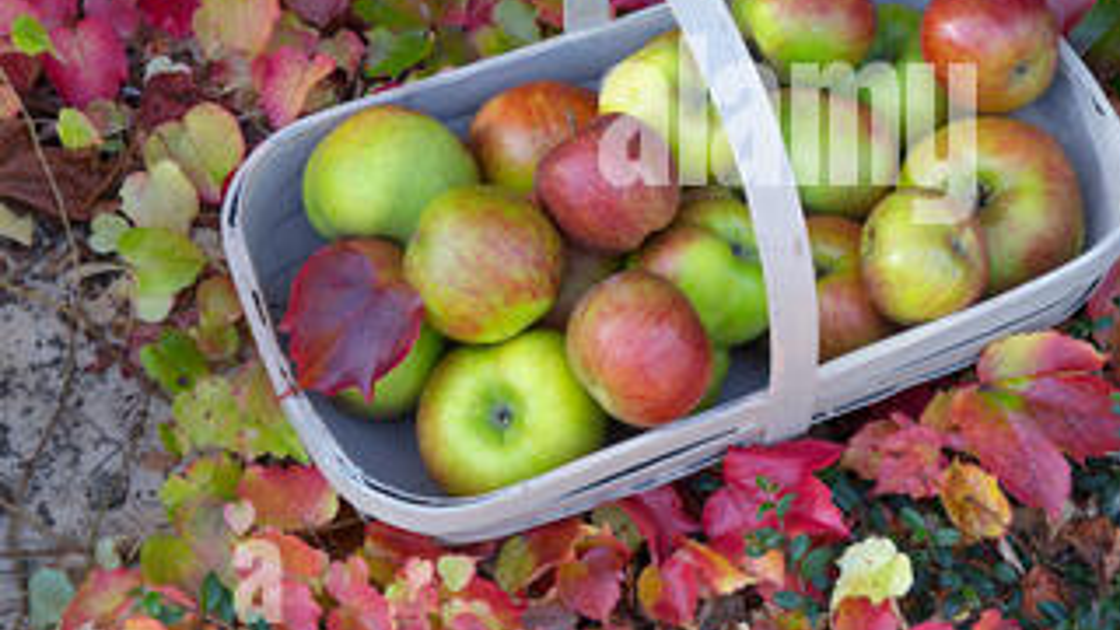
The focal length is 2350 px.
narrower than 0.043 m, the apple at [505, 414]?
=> no
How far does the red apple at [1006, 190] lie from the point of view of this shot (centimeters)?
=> 98 cm
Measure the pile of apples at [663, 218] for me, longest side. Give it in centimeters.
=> 32 cm
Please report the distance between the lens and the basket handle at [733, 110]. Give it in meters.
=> 0.86 m
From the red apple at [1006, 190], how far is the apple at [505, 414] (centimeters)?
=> 23 cm
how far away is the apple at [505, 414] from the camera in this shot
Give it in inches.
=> 36 in
